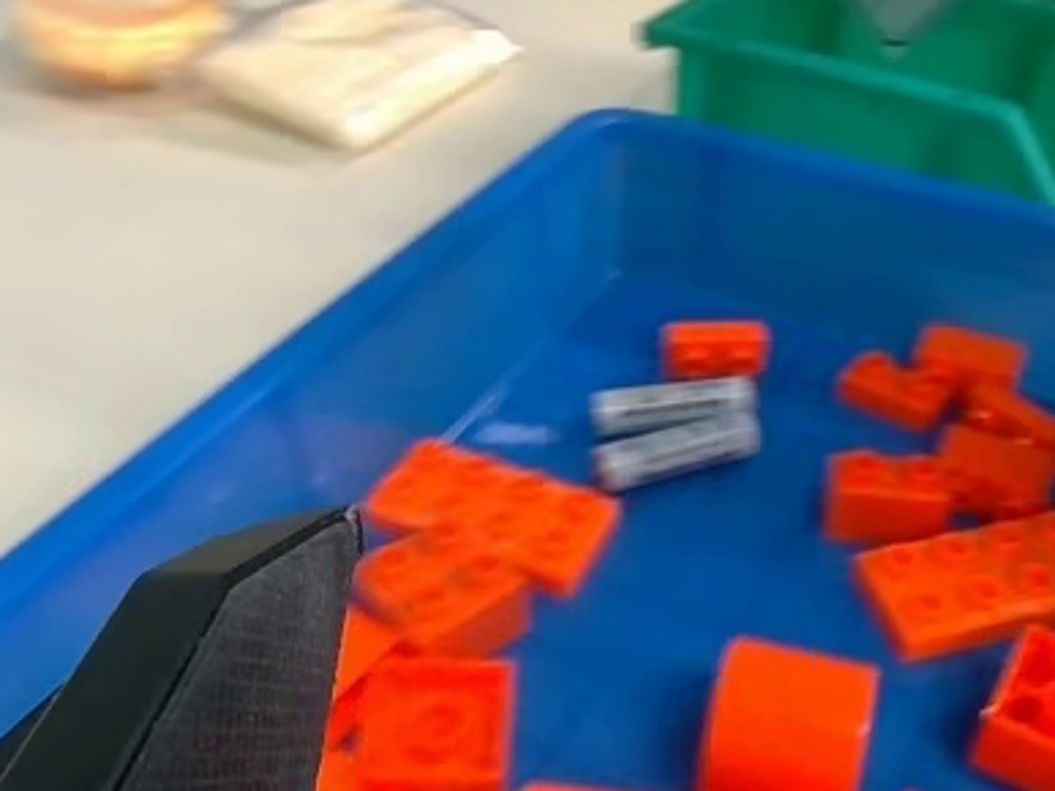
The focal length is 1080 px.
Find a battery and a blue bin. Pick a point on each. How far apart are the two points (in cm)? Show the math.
Battery: at (625, 410), depth ≈ 30.5 cm
Blue bin: at (565, 323), depth ≈ 35.7 cm
Gap in the image plane ≈ 3.7 cm
Depth gap = 35.7 − 30.5 = 5.2 cm
Total distance = √(gap in the image plane² + depth gap²) = √(3.7² + 5.2²) = 6.4 cm
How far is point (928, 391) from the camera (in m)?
0.320
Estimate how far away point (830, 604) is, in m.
0.269
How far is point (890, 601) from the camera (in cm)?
26.0
